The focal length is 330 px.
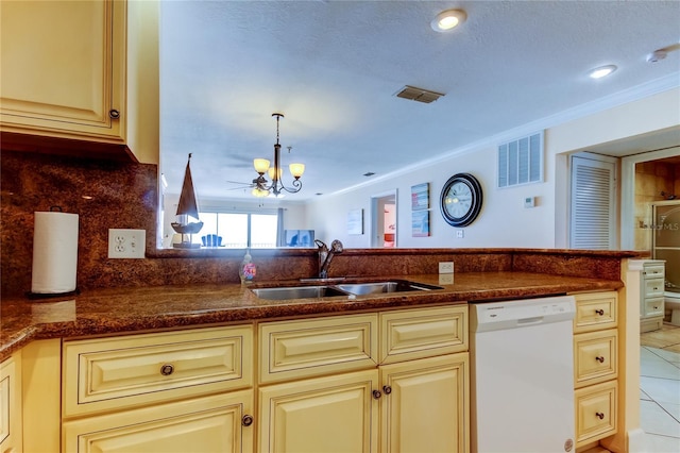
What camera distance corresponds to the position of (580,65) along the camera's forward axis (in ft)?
7.48

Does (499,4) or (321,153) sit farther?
(321,153)

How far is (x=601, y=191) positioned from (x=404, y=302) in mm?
3599

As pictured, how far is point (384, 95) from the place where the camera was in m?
2.75

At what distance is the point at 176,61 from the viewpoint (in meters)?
2.21

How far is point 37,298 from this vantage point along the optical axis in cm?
110

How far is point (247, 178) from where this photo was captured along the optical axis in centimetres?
642

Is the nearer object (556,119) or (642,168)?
(556,119)

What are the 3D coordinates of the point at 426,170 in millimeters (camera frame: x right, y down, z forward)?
(1297, -836, 4996)

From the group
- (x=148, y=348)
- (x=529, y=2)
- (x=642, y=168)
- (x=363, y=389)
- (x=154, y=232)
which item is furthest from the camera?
(x=642, y=168)

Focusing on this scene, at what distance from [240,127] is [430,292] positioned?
299cm

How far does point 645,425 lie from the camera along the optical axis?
6.46ft

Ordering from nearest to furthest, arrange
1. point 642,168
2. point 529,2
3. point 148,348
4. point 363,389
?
1. point 148,348
2. point 363,389
3. point 529,2
4. point 642,168

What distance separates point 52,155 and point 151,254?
1.65 ft

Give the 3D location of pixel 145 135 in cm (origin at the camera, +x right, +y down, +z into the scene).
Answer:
(-82, -38, 140)

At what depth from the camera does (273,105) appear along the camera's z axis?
2.96 metres

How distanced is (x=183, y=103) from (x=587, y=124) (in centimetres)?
361

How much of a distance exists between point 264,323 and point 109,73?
0.93m

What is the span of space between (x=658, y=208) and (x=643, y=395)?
2.97 meters

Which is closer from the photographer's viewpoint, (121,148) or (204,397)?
(204,397)

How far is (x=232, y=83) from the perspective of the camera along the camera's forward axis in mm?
2551

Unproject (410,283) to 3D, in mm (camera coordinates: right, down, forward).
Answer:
(352, 283, 1662)

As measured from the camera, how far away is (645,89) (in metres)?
2.58
